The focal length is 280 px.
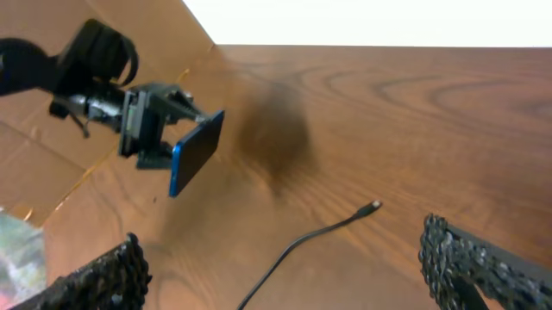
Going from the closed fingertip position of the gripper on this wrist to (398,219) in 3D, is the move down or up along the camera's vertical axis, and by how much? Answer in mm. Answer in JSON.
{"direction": "down", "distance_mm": 41}

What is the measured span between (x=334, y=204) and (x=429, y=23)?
0.316m

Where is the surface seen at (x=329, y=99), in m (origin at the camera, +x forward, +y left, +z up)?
(0.510, -0.101, 0.099)

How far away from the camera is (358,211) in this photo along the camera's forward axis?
0.351 metres

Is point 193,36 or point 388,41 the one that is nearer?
point 388,41

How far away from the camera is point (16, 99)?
2.378 feet

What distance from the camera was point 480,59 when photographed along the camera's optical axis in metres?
0.394

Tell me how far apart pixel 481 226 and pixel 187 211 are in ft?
1.464

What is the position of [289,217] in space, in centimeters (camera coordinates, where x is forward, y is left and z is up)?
(40.2, -2.3, -9.1)

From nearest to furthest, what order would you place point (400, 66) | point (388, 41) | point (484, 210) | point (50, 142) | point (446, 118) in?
point (484, 210) → point (446, 118) → point (400, 66) → point (388, 41) → point (50, 142)

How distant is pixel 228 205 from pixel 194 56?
67.5cm

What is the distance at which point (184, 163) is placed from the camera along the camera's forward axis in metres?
0.322

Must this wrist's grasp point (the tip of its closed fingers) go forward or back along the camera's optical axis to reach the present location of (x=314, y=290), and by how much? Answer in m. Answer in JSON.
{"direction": "forward", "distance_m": 0.228}

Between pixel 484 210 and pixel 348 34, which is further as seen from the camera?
pixel 348 34

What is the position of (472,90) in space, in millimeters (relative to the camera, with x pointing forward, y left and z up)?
(373, -267, 85)

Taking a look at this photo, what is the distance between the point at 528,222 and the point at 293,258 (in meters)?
0.246

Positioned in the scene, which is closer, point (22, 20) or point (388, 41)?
point (388, 41)

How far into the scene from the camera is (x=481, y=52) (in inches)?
15.79

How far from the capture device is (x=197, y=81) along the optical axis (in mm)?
877

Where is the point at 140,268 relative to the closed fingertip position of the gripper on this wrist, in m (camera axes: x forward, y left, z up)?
(-0.003, 0.044, -0.003)

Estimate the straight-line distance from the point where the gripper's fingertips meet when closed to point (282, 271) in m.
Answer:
0.287

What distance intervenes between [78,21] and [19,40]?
1.833 ft

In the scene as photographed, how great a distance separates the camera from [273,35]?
28.21 inches

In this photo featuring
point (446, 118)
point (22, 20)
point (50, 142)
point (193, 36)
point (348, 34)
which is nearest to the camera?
point (446, 118)

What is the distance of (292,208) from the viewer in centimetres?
40.8

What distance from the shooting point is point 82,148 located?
0.850 meters

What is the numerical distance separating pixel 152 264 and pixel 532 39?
656 millimetres
